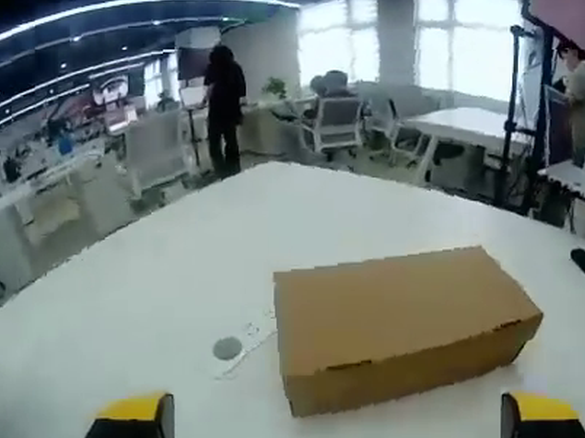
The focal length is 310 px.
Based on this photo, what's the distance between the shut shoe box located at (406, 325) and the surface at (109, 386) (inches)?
Approx. 15.6in.
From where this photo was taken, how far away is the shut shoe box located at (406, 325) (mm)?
Approx. 272mm.
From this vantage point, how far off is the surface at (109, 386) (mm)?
Approx. 325mm.
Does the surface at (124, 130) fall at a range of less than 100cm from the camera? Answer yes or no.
No.
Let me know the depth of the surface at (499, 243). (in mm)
Approx. 544mm.
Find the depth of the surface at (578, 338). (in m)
Approx. 0.290m.
